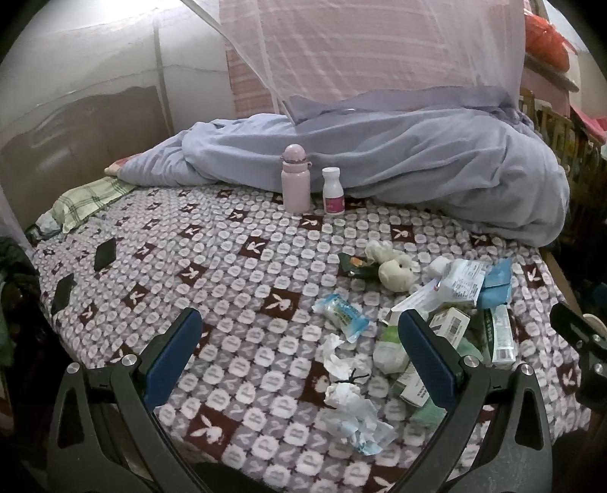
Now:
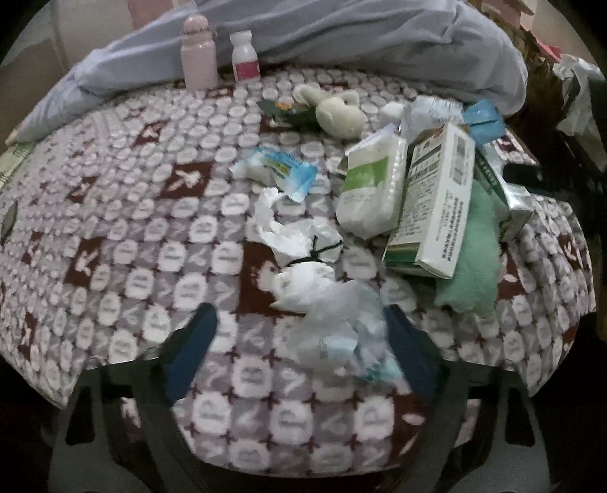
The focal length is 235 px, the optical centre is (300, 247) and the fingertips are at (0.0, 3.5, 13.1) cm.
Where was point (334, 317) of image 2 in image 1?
[350, 414]
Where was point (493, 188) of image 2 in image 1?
[488, 343]
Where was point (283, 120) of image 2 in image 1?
[355, 271]
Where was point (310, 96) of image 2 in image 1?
[376, 254]
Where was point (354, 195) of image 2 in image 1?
[385, 346]
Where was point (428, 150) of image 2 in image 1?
[436, 325]
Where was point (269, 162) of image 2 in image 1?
[339, 311]
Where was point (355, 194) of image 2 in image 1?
[385, 345]
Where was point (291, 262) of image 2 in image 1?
[337, 381]
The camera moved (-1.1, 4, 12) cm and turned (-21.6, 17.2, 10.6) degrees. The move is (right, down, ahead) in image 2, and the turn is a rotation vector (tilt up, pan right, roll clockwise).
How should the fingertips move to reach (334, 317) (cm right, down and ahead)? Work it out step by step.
In image 1: (350, 414)
Lens distortion: too large to triangulate
Estimated depth ≈ 11.6 cm
Right of the camera ≈ 1.8 cm
Down from the camera ≈ 3.6 cm
From the fingertips = (right, down, depth) − fingertips = (1.8, 3.6, 11.6) − (0.0, 3.5, 13.1) = (1.8, 0.1, -1.5) cm
Is that point where the fingertips would close? yes
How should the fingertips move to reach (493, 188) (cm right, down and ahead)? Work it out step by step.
In image 1: (488, 343)
Lens distortion: too large to triangulate
Estimated depth ≈ 14.8 cm
Right of the camera ≈ 16.9 cm
Down from the camera ≈ -5.2 cm
From the fingertips = (right, down, depth) − fingertips = (16.9, -5.2, 14.8) − (0.0, 3.5, 13.1) = (16.9, -8.7, 1.7) cm
Is that point where the fingertips would close? no
